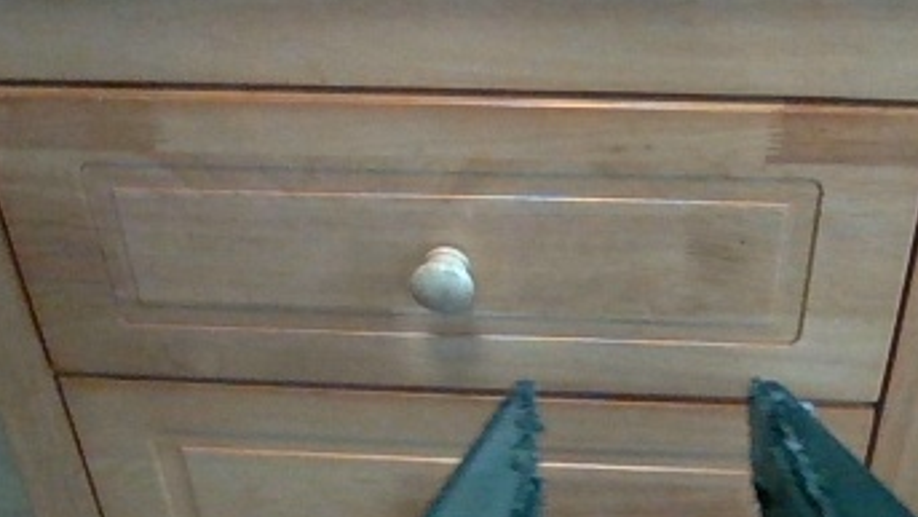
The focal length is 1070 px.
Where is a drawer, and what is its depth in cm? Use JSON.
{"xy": [657, 247], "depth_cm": 42.6}
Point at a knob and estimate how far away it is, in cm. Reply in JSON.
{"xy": [442, 282], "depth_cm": 41.6}
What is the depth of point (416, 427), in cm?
49.2
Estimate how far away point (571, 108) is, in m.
0.394
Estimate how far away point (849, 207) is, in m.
0.410
